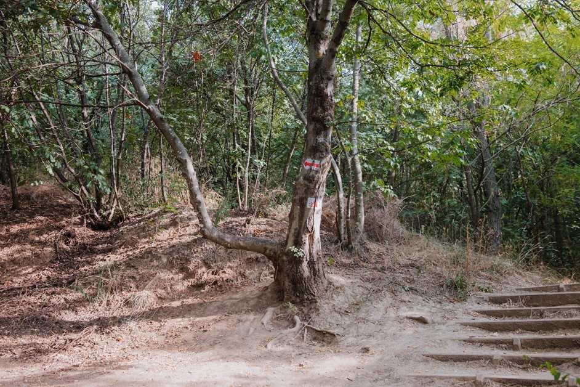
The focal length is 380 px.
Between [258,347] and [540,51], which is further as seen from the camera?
[540,51]

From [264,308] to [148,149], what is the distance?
16.6 ft

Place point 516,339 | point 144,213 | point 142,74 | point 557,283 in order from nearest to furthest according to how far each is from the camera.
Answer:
point 516,339, point 557,283, point 144,213, point 142,74

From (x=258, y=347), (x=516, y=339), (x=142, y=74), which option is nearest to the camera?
(x=516, y=339)

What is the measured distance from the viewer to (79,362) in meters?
4.80

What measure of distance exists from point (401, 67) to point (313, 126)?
2.47 m

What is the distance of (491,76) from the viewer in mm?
6031

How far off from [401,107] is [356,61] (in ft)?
5.10

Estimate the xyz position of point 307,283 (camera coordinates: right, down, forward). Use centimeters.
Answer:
(26, 133, 554)

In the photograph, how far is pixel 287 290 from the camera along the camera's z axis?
5.60 metres

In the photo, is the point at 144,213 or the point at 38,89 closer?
the point at 38,89

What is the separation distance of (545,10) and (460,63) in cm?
118

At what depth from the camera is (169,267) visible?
22.5ft

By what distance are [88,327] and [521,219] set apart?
1507cm

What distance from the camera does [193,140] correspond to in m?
9.41

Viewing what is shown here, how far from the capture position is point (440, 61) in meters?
6.84

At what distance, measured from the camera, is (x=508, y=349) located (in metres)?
4.12

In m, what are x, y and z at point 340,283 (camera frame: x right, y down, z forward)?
(0.80, 1.42, 5.99)

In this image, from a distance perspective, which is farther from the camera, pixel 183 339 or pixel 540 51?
pixel 540 51

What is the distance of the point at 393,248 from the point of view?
7840mm

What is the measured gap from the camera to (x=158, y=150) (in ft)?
32.5

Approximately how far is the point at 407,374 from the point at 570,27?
16.3ft

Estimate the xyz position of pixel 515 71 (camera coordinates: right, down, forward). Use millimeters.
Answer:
(3827, -2062, 6395)
